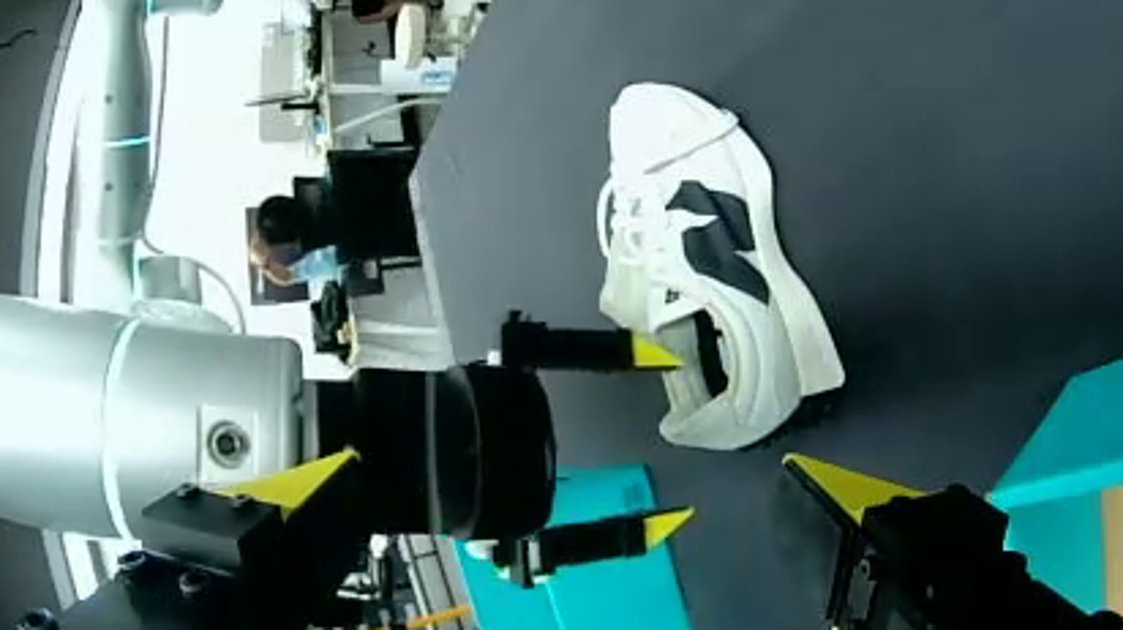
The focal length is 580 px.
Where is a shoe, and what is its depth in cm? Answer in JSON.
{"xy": [720, 279], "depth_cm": 34.9}
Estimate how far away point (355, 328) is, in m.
2.628
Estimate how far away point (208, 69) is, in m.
3.227
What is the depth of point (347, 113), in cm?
317.7
